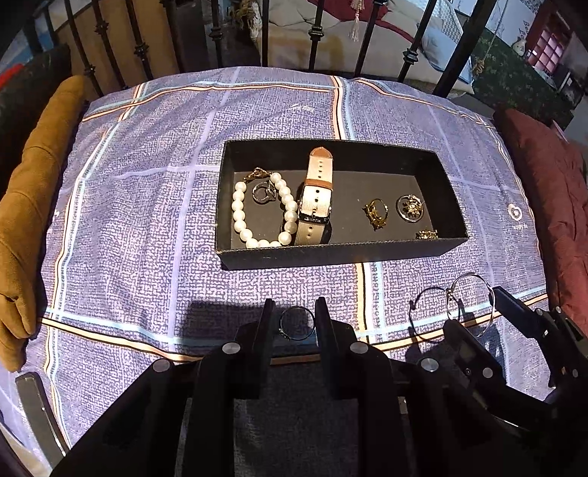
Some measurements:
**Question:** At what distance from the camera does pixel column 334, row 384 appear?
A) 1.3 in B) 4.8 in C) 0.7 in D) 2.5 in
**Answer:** D)

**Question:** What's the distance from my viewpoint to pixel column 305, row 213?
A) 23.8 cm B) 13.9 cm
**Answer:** B)

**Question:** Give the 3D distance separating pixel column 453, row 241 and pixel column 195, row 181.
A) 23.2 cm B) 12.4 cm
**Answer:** A)

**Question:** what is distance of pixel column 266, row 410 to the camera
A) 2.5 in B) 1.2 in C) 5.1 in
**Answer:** C)

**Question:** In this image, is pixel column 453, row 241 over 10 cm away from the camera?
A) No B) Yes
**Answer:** B)

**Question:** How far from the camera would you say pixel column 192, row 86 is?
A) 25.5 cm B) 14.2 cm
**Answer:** A)

